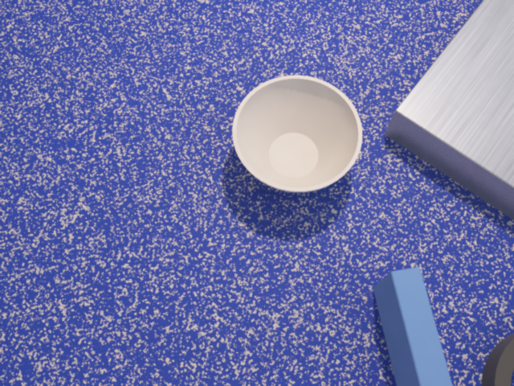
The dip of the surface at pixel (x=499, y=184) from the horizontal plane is 90 degrees.
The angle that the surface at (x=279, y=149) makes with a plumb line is 90 degrees.
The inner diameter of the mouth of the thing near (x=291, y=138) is 4 in.
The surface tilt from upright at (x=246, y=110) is 20 degrees.
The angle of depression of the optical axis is 69 degrees.
